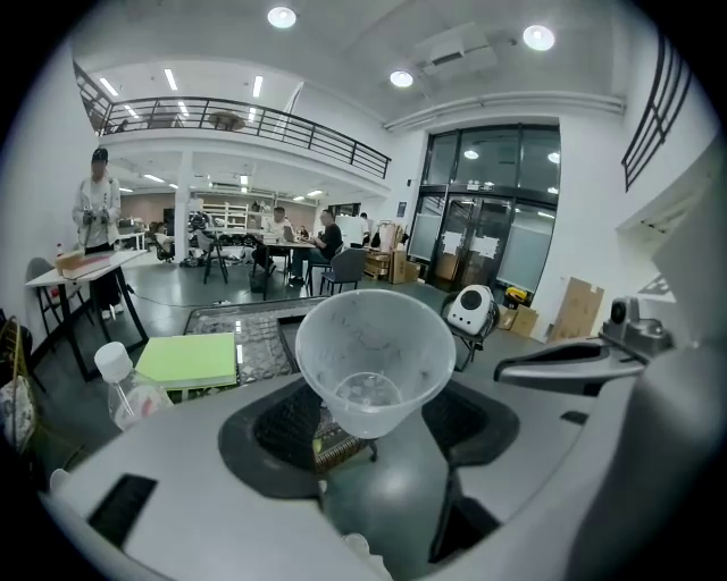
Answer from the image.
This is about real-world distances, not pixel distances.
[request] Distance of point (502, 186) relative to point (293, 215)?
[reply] Around 5.63 m, point to point.
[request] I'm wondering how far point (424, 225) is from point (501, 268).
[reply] approx 2.26 m
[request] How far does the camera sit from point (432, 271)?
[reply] It's about 4.35 m away.
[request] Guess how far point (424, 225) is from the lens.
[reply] The camera is 4.39 m from point (424, 225).
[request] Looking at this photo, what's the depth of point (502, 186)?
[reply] It's roughly 2.79 m from the lens.
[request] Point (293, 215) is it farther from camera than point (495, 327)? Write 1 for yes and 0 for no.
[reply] 1
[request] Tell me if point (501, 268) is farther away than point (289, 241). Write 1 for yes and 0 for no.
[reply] 1
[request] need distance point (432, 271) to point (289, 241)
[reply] Close to 3.56 m.
